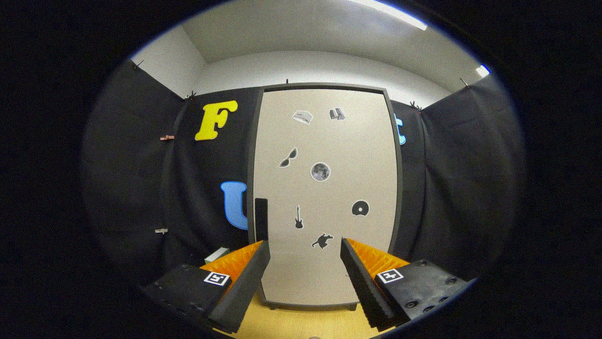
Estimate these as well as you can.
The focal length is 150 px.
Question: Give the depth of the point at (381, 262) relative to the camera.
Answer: about 8.9 cm

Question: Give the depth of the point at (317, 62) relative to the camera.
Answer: about 104.8 cm

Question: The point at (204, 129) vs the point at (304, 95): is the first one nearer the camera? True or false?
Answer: false

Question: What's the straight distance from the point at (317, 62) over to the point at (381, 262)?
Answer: about 159.7 cm

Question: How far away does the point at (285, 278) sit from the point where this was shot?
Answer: about 34.2 cm

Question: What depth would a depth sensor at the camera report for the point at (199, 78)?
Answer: about 98.3 cm

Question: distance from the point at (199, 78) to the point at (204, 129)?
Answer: about 85.9 cm

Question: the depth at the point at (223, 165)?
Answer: about 87.7 cm

